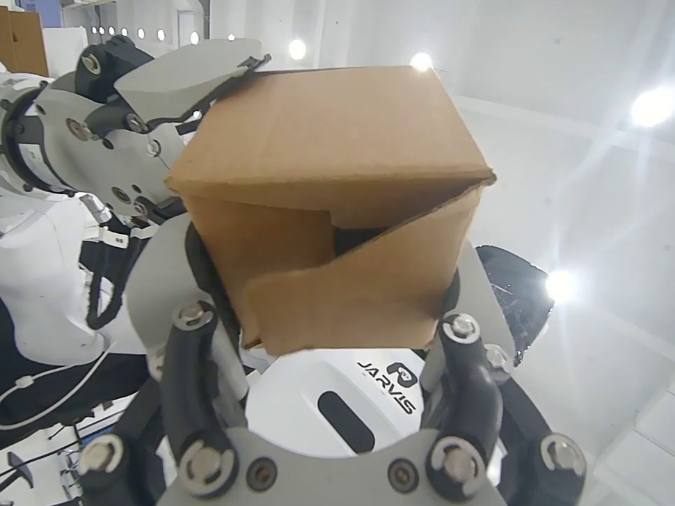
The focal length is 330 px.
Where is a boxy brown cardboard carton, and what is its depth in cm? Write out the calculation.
Position in the image: (301, 156)
Edge pixels: (191, 217), (477, 203)
Span in pixels = √((477 − 191)² + (217 − 203)²) = 286 px
Physical span ≈ 7.4 cm
Distance from the camera = focal length × physical span ÷ span in pixels = 330 × 7.4 ÷ 286 = 8.5 cm
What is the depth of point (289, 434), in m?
0.316
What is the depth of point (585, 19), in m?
3.968
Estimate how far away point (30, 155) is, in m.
0.170
